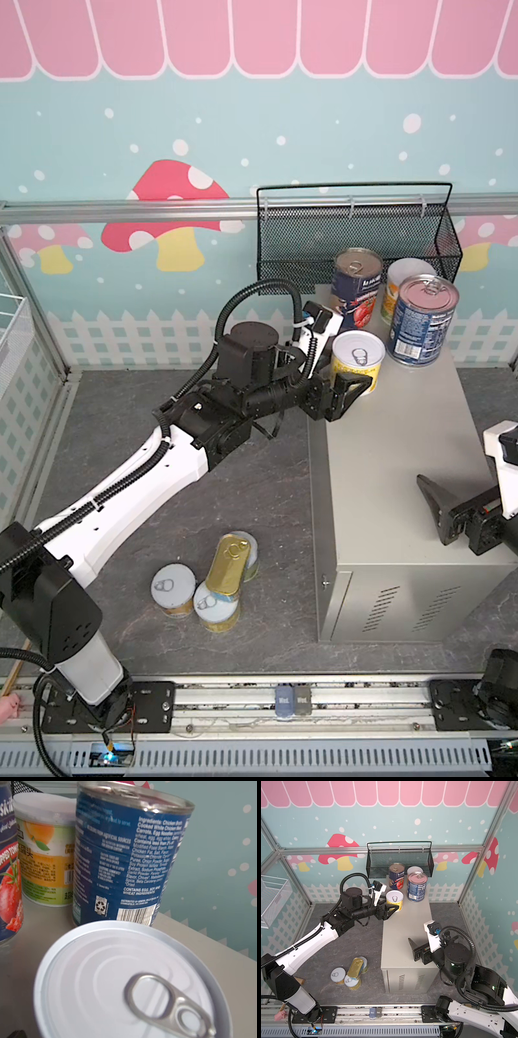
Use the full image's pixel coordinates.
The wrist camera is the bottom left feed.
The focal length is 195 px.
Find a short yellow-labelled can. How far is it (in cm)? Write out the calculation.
Location: (127, 1020)
Opposite edges: (35, 1016), (230, 1016)
Size in the image = 230 - 35 = 195 px
Real size: about 6.7 cm
Depth = focal length * real size / size in the image = 195 * 6.7 / 195 = 6.7 cm
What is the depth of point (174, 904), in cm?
62.7
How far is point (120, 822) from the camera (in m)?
0.12
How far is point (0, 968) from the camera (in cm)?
14.6
